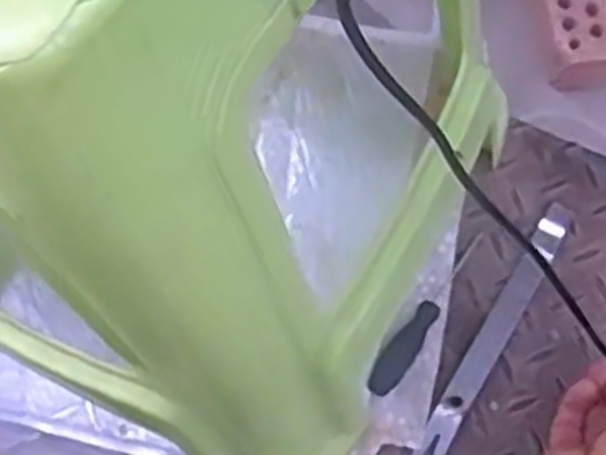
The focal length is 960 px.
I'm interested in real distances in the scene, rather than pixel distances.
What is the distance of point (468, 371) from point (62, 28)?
1.556ft

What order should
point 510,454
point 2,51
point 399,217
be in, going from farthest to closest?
point 510,454
point 399,217
point 2,51

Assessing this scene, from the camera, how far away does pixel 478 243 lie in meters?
0.719

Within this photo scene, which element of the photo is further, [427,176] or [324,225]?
[324,225]

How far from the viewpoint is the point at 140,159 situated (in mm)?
351

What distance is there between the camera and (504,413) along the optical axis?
0.672 meters

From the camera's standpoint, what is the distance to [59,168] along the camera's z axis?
34.1 centimetres

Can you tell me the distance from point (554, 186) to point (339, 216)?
6.62 inches

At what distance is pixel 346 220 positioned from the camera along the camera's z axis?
28.82 inches

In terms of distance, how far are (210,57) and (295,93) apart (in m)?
0.442

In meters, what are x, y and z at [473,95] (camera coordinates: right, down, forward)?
(0.108, -0.084, 0.603)

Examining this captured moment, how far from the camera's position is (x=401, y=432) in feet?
2.222

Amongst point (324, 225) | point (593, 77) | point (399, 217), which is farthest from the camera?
point (593, 77)

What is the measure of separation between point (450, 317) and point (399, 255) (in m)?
0.161

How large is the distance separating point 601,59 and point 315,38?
0.502m

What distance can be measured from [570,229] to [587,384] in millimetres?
145

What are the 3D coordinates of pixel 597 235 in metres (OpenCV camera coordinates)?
(0.223, 0.006, 0.710)

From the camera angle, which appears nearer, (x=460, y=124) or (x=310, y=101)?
(x=460, y=124)

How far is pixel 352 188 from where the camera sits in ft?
2.407

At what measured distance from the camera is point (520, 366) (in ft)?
2.244

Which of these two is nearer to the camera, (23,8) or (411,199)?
(23,8)

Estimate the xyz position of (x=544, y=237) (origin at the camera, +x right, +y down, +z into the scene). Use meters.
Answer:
(0.183, 0.007, 0.710)

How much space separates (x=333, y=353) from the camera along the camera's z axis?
0.563m
